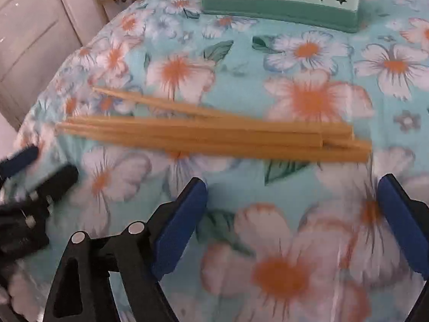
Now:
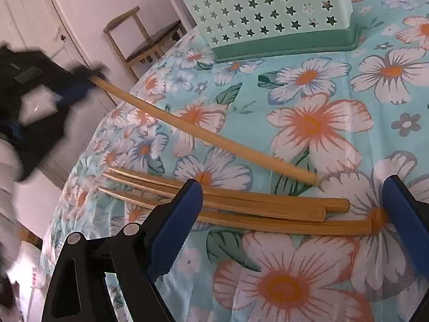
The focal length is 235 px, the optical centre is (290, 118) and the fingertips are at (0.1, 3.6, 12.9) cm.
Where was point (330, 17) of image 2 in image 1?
out of view
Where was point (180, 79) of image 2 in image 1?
[163, 24]
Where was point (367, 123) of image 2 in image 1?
[368, 111]
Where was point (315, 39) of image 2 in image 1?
[318, 13]
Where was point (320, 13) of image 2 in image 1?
out of view
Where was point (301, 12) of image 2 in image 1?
out of view
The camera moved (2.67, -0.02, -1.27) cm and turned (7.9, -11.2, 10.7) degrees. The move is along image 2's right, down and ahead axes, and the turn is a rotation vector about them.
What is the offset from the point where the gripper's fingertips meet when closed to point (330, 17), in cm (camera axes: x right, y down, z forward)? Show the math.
In image 1: out of view, so can't triangulate
Depth by eye ≈ 20.4 cm
Right of the camera ≈ 3.8 cm
Down from the camera ≈ -9.4 cm
Offset = (right, down, depth) − fingertips = (3.8, -9.4, 20.4) − (0.1, 3.6, 12.9) = (3.7, -13.0, 7.5) cm
Between the fingers? no
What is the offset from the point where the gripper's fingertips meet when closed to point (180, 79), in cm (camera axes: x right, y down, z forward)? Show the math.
In image 1: (163, 24)
Lens distortion: too large to triangulate
Depth by eye ≈ 26.5 cm
Right of the camera ≈ -13.5 cm
Down from the camera ≈ -4.8 cm
Offset = (right, down, depth) − fingertips = (-13.5, -4.8, 26.5) − (0.1, 3.6, 12.9) = (-13.6, -8.4, 13.6) cm
Between the fingers? no
